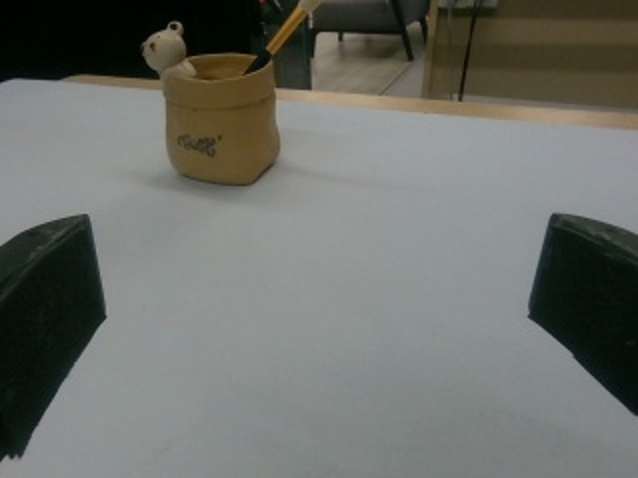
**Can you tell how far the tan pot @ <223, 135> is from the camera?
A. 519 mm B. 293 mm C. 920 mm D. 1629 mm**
B. 293 mm

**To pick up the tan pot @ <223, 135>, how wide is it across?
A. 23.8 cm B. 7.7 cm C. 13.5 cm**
B. 7.7 cm

